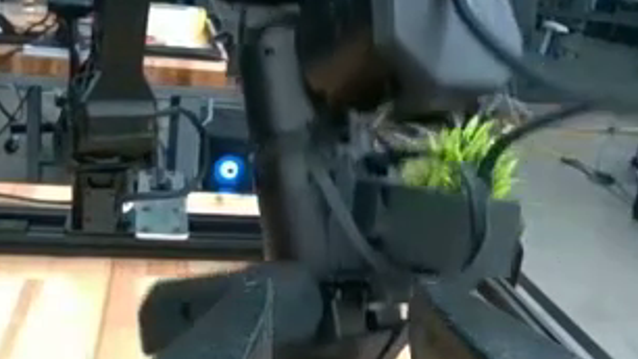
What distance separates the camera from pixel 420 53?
0.235 m

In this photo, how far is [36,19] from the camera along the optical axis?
176.0cm

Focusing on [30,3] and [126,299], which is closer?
[126,299]

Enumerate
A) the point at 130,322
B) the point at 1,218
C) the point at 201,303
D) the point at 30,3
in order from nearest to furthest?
the point at 201,303, the point at 130,322, the point at 1,218, the point at 30,3

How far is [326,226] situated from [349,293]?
29 mm

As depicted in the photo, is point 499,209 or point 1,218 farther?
point 1,218

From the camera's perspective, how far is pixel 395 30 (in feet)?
0.763

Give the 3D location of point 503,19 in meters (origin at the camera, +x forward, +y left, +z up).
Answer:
(0.259, -0.069, 0.060)

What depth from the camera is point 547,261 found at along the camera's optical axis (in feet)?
9.547

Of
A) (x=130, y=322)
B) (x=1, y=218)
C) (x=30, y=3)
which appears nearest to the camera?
(x=130, y=322)

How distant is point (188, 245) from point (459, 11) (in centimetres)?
45.6

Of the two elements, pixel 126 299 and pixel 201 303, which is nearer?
pixel 201 303

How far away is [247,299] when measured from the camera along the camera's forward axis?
0.094 metres

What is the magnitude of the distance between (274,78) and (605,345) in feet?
7.578

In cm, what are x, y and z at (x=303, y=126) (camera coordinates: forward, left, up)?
(28.5, 0.7, 2.2)

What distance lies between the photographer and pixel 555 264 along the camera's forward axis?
2.896m

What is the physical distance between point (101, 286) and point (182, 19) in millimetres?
1424

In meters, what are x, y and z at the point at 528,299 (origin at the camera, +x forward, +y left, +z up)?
(0.636, -0.196, -0.113)

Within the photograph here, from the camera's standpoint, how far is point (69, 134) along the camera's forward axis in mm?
578

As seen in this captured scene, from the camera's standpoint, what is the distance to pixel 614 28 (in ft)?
16.828

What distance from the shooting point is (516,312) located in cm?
60.7

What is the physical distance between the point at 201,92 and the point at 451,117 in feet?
4.646

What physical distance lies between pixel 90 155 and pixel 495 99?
42.8cm
